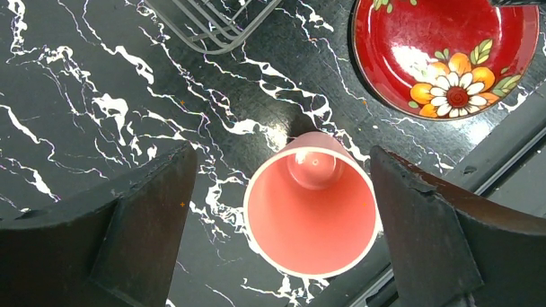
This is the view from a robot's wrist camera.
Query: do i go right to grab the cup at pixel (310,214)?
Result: Yep.
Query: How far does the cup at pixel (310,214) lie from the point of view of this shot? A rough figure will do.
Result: ~30 centimetres.
